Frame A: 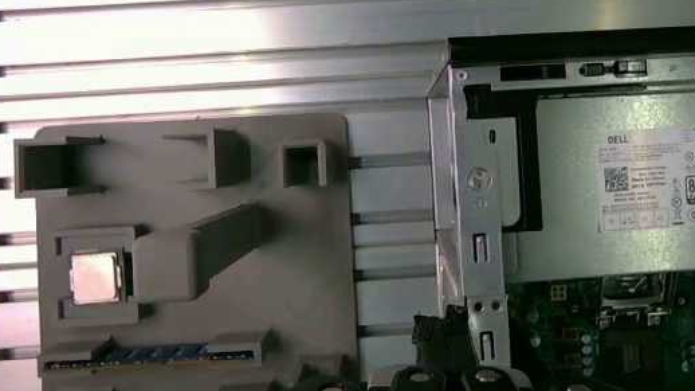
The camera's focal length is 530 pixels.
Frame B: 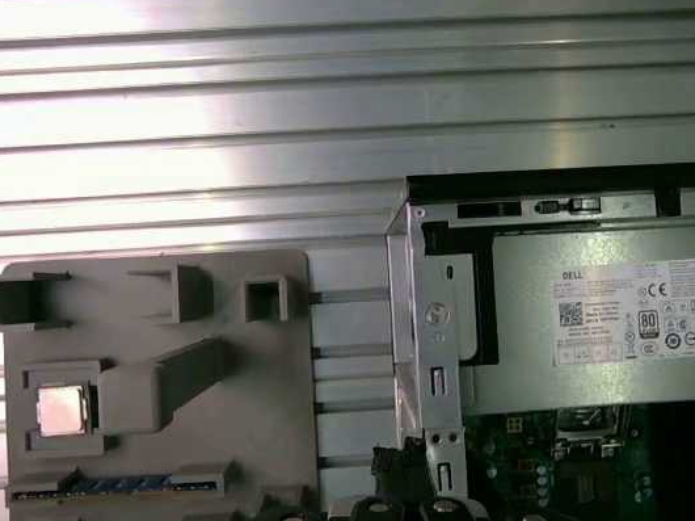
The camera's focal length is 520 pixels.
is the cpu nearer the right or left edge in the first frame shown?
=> Left
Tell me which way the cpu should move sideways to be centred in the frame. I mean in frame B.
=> Right
